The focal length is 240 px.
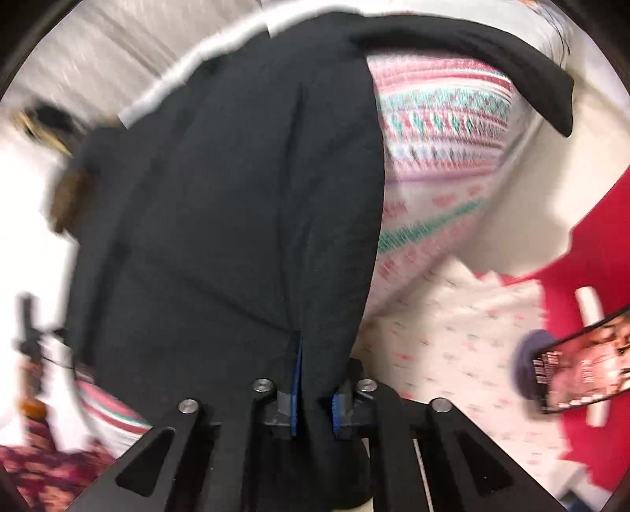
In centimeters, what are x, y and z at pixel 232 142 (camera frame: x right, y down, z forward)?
(-6.7, -10.8, 16.7)

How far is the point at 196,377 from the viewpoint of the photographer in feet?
0.444

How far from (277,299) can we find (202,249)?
67mm

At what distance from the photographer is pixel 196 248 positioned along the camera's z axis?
15.6cm

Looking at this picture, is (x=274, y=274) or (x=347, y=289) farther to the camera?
(x=274, y=274)

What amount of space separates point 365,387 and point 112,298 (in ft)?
0.732

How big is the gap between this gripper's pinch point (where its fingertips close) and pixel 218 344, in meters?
0.066

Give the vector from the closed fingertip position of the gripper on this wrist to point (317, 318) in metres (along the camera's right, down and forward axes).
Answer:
(0.000, -0.020, -0.032)

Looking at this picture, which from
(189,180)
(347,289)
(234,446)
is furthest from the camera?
(189,180)

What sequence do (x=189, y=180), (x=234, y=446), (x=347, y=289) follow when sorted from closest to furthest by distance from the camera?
(x=234, y=446)
(x=347, y=289)
(x=189, y=180)

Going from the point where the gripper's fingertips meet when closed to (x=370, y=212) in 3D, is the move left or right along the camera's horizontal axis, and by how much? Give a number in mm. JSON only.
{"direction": "right", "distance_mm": 25}

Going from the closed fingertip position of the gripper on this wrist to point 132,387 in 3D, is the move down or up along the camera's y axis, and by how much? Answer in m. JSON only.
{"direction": "down", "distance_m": 0.051}

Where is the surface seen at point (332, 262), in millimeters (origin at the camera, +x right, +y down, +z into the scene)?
(7, -6, 104)

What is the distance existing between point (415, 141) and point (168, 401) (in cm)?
25.6

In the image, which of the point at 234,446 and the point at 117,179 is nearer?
the point at 234,446

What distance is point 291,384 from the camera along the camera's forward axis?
0.266 ft

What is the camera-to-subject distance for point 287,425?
0.066 meters

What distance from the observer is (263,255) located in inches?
5.75

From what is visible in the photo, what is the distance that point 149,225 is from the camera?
0.556 ft

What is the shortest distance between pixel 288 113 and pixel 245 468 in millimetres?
207

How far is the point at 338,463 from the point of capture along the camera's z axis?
68 millimetres

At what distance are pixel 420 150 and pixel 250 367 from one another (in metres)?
0.185

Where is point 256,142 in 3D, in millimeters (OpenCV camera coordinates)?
(-45, -101, 159)

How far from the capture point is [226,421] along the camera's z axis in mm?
61

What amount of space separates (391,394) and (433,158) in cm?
15.8

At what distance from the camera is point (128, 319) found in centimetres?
15.4

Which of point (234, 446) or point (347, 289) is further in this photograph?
point (347, 289)
